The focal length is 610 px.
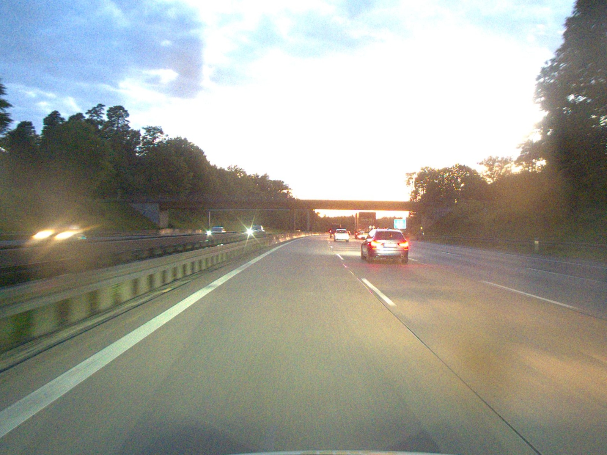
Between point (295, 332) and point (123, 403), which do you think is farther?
point (295, 332)

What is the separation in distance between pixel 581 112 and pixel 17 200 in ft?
204

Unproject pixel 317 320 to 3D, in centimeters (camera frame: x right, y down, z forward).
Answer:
(22, 143, 989)

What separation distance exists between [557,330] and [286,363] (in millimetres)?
4623

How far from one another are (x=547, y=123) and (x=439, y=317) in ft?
215

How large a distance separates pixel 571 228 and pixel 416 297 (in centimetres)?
3962

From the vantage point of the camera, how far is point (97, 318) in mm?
9937

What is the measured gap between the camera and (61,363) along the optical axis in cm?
663

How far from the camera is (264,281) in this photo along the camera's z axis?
16694 mm

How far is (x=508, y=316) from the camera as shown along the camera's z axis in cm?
1060

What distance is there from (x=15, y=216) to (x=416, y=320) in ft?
216

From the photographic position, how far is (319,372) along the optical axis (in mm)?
6363

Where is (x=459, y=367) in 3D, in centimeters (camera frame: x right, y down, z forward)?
(169, 145, 662)

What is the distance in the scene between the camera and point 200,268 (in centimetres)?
2184

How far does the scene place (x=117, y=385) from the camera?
5709 millimetres

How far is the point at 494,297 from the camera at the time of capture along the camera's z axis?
1370 cm

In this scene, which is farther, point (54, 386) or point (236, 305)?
point (236, 305)

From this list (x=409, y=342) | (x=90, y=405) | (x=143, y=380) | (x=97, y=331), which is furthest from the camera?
(x=97, y=331)

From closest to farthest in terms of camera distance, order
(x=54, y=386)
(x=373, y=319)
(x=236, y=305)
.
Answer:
(x=54, y=386)
(x=373, y=319)
(x=236, y=305)

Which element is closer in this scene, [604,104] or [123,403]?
[123,403]

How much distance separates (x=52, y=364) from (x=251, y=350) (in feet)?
7.32

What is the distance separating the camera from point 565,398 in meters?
5.48

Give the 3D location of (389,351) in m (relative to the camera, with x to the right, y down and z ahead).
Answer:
(1.06, 1.45, 7.50)
